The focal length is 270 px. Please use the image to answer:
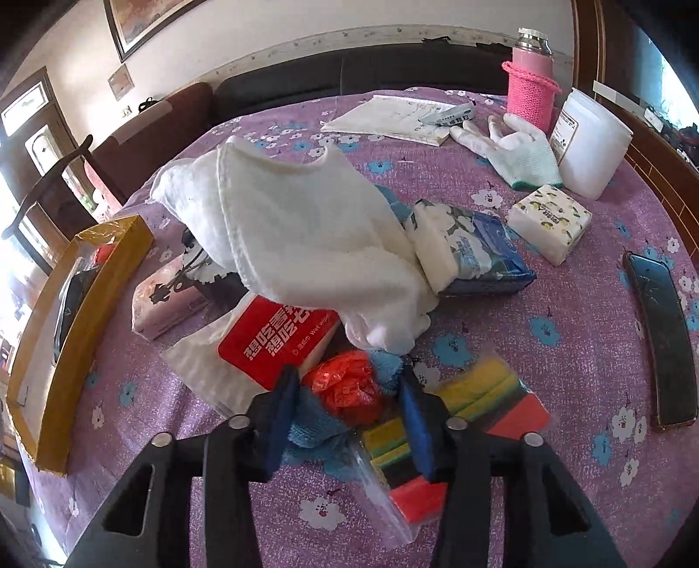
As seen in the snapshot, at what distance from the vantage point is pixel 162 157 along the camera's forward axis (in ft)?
3.460

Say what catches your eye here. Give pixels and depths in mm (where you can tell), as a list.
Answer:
- glove (520, 153): 195 mm
- phone (660, 341)
- pink flask (531, 79)
- white towel (306, 236): 110 mm
- purple tablecloth (568, 332): 125 mm
- blue-white pack (476, 254): 119 mm

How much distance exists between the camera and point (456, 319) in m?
0.147

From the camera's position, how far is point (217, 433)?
69 millimetres

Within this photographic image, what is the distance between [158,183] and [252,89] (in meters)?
1.529

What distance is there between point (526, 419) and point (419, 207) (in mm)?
120

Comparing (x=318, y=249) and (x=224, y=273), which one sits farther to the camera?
(x=224, y=273)

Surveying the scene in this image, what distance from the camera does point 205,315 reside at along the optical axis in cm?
18.0

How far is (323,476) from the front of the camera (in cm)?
11.1

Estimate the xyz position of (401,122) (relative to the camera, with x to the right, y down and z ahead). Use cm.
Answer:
(8.0, -25.7, 31.6)

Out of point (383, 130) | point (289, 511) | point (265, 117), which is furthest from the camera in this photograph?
point (265, 117)

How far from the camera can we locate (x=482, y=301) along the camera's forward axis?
0.150 metres

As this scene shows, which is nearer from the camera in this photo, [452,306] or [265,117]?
[452,306]

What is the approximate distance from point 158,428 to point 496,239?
0.245 metres

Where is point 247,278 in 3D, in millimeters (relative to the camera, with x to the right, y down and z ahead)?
(-38, -9, 99)

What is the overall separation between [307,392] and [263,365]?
3.1cm

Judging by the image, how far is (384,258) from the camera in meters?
0.120

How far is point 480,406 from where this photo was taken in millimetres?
104
